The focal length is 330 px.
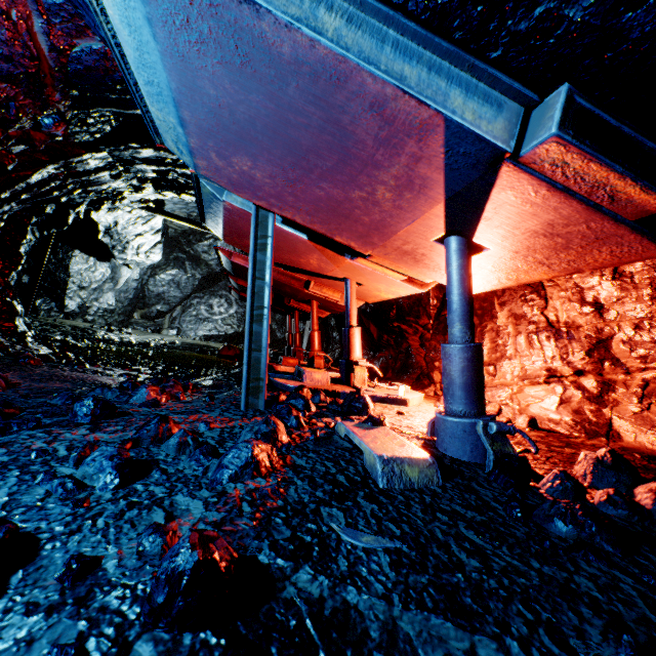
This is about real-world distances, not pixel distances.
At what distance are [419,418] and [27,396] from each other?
137 inches

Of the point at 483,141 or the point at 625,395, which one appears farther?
the point at 625,395

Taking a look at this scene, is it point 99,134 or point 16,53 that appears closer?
point 16,53

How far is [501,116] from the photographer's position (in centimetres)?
131

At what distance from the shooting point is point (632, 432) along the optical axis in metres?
3.11

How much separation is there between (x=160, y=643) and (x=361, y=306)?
8.48 meters

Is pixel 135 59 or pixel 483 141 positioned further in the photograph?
pixel 135 59

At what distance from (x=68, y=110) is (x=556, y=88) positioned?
14.7 feet

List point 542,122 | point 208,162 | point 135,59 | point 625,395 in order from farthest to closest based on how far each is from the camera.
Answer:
point 625,395 > point 208,162 > point 135,59 > point 542,122

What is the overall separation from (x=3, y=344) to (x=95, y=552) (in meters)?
6.14

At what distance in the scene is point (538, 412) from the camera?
13.0ft

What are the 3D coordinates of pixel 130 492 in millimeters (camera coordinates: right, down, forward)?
(-800, 667, 1330)

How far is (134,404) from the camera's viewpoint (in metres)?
2.72

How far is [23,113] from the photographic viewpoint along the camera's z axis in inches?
121

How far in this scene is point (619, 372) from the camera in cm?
336

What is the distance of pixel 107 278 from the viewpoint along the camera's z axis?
549 inches

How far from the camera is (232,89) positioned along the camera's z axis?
60.5 inches

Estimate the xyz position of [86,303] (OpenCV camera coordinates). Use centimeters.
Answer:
(-986, -98, 1340)

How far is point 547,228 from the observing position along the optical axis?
5.67 ft

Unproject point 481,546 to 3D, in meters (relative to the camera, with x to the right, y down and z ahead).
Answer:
(0.56, 0.80, 1.19)

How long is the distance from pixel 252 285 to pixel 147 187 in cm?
553

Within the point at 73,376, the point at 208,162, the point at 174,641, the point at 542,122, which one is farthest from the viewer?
the point at 73,376

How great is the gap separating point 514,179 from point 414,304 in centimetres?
563
